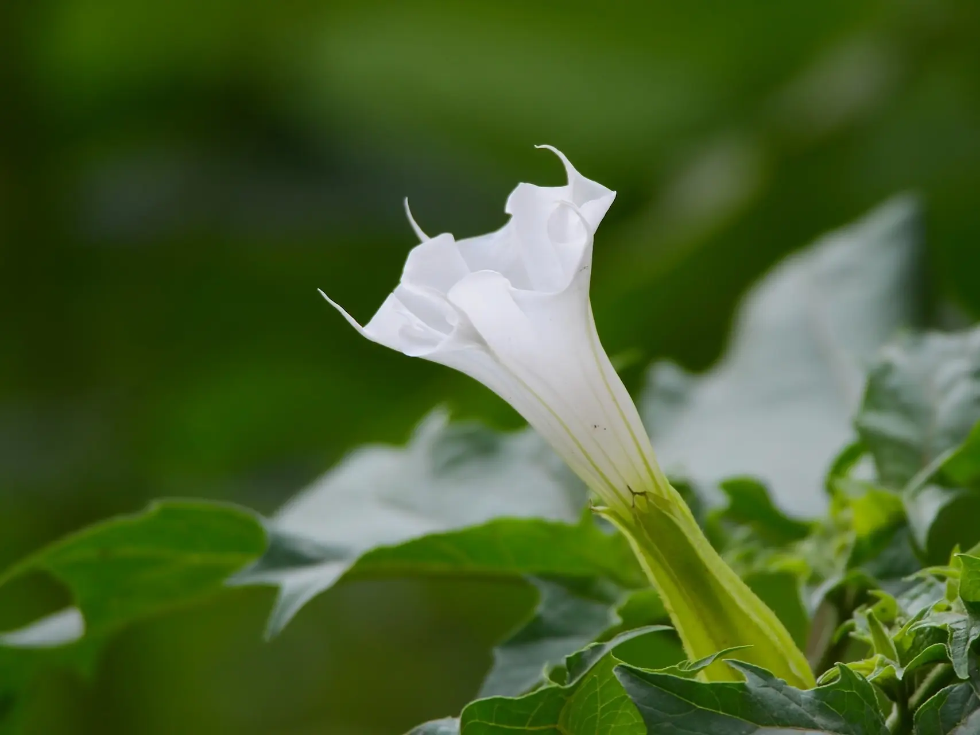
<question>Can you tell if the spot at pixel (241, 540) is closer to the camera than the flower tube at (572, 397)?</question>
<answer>no</answer>
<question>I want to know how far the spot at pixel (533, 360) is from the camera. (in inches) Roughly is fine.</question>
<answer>10 inches</answer>
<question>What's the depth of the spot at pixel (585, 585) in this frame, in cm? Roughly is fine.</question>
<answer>31 centimetres</answer>
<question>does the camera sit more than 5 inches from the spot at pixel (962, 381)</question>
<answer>yes</answer>
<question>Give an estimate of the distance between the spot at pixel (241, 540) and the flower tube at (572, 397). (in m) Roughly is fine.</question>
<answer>0.10 metres</answer>
